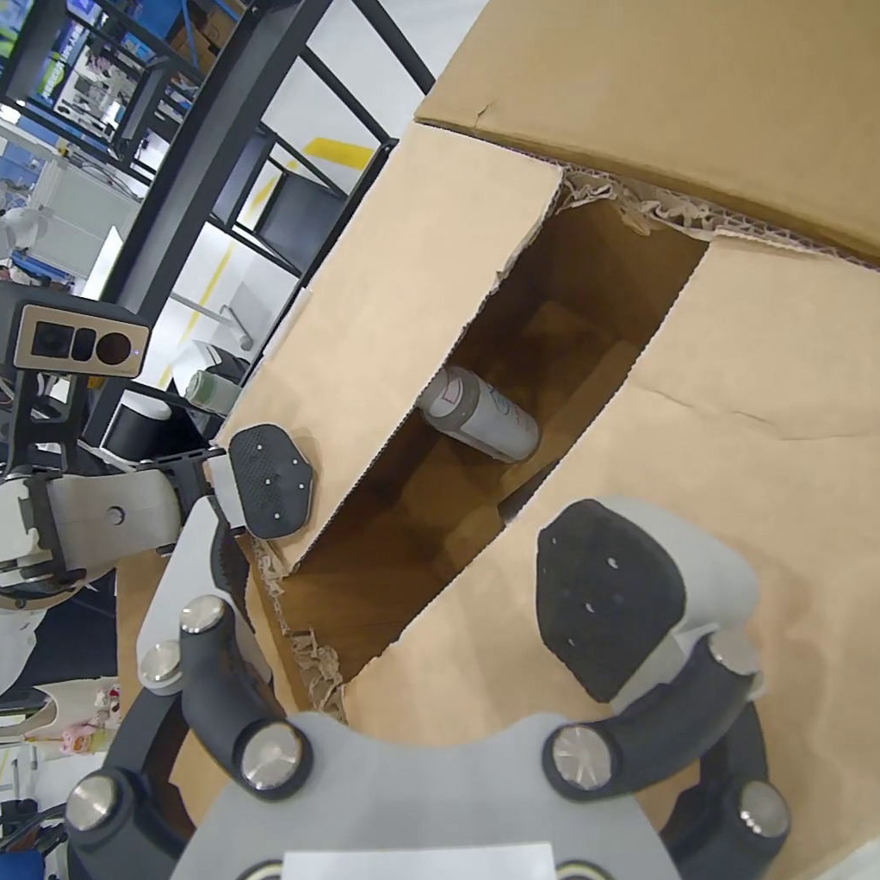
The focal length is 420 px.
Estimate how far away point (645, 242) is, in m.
0.151
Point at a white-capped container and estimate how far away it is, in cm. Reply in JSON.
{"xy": [456, 402], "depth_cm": 23.6}
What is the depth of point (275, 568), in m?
0.220
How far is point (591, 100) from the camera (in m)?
0.145
